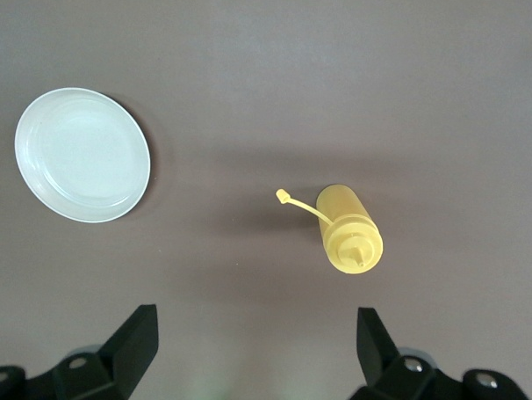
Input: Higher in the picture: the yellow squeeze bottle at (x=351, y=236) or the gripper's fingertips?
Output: the yellow squeeze bottle at (x=351, y=236)
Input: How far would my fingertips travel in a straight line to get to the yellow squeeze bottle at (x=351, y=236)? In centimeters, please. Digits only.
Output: 21.2
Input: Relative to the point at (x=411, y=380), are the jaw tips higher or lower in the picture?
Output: higher
